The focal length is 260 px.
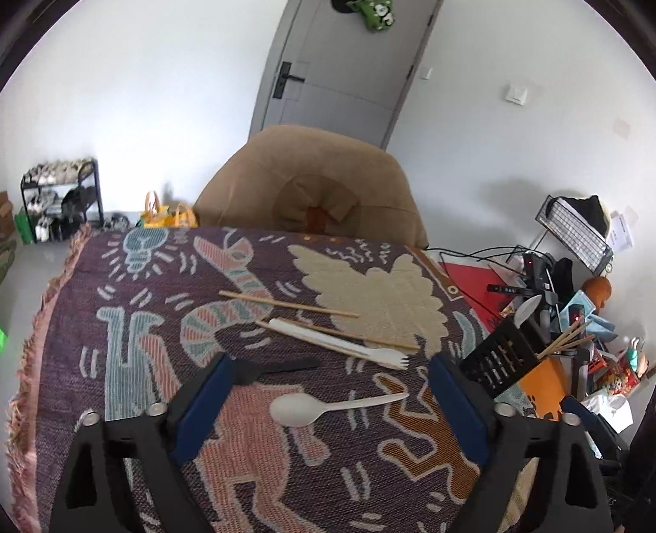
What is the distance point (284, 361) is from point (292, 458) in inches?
4.17

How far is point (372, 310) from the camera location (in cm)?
37.9

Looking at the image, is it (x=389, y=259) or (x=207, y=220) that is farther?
(x=207, y=220)

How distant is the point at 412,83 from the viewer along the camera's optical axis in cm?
132.1

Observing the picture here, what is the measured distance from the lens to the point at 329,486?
17.7 centimetres

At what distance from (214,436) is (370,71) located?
5.704 feet

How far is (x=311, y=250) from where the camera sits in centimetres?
45.1

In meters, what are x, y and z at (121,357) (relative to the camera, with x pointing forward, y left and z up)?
(0.205, 0.220, -0.092)

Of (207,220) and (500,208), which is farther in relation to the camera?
(500,208)

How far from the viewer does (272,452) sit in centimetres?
19.1

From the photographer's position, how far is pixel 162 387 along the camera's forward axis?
0.662ft

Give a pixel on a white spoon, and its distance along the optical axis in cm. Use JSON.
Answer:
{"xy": [324, 408], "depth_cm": 24.0}

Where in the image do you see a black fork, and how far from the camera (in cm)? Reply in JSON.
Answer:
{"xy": [276, 365], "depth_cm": 26.3}

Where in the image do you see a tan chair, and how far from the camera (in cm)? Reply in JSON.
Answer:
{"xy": [315, 189], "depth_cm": 61.8}

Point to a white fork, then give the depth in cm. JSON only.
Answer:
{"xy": [389, 356], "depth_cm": 30.9}

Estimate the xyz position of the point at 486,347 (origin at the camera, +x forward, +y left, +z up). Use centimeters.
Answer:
(27.8, -20.0, -9.9)

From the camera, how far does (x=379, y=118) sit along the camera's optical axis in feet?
4.880

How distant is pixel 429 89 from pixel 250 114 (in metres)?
1.032

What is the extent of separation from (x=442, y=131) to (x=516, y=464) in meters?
1.431

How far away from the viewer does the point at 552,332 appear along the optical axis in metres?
0.447

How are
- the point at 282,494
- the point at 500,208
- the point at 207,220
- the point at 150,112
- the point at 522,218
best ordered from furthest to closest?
the point at 150,112
the point at 500,208
the point at 522,218
the point at 207,220
the point at 282,494
